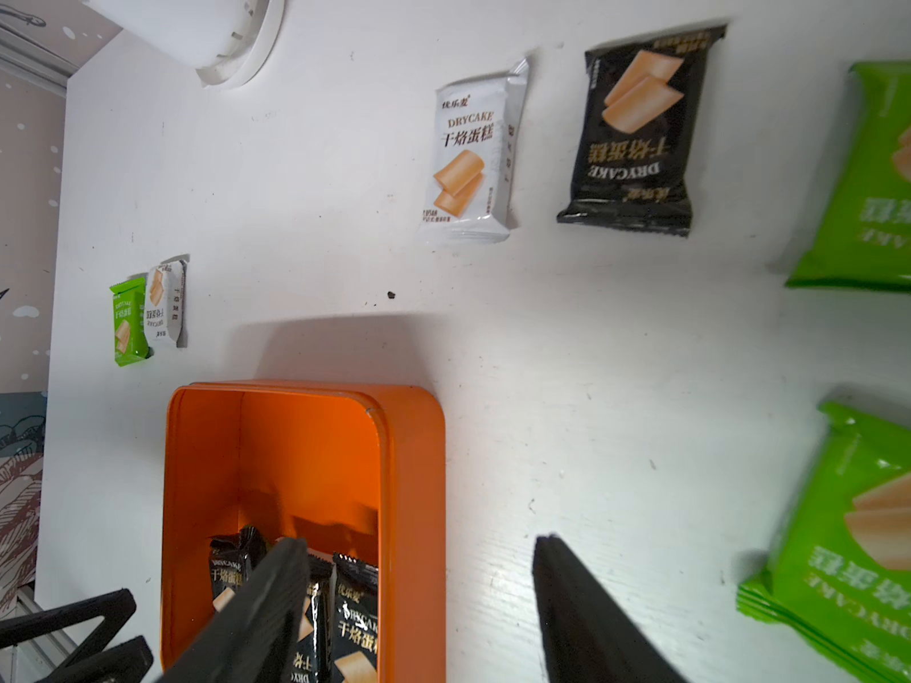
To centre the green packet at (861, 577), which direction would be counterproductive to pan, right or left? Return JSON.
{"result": "left"}

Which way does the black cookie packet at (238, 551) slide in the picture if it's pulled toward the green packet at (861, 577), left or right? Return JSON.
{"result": "right"}

